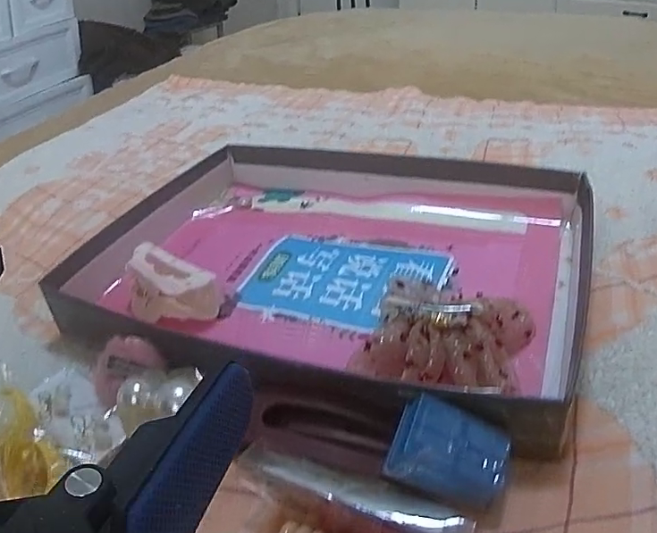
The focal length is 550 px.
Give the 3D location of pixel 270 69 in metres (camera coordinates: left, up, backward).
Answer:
(0.109, 0.329, -0.892)

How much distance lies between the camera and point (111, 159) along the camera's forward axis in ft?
1.890

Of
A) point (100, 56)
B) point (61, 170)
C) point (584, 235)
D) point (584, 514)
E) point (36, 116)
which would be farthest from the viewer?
point (100, 56)

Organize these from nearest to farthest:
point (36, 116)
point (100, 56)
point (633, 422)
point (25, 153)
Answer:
point (633, 422), point (25, 153), point (36, 116), point (100, 56)

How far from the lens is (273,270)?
358mm

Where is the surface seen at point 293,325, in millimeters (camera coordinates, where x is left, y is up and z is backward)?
(20, -33, -308)

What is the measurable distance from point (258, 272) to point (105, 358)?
13.0 cm

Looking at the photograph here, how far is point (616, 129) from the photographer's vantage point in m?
0.515

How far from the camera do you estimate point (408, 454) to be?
0.189 meters

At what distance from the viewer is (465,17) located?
1373mm

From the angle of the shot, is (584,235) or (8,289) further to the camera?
(8,289)

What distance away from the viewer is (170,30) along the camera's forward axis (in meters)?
2.170

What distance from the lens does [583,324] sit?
0.725 feet

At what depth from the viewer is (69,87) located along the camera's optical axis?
1560mm

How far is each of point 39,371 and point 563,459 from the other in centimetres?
28.1

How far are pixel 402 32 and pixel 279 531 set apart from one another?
1.196 metres

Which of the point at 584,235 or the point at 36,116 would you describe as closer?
the point at 584,235

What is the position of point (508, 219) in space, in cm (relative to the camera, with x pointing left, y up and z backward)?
(-12.8, 3.4, -37.8)

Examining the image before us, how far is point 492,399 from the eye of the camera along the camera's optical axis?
198 mm

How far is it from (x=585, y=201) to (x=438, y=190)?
0.115m

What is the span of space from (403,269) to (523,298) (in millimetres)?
77

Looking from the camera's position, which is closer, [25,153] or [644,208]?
[644,208]

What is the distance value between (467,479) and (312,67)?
82.6cm
